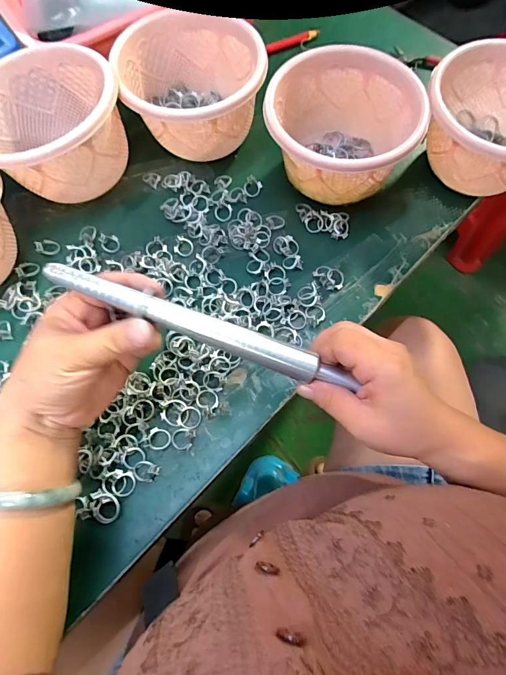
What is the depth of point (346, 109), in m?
0.341
